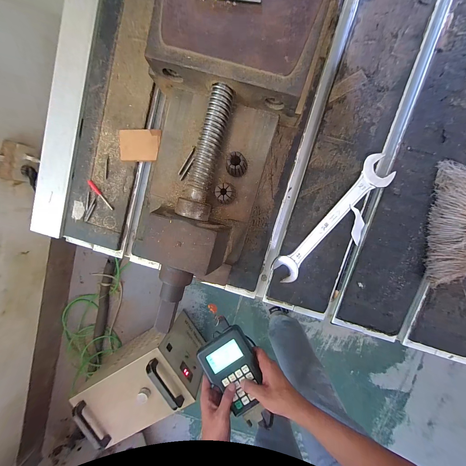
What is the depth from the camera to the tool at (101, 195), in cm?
28.0
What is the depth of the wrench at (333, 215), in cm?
26.2
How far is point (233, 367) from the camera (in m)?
0.421
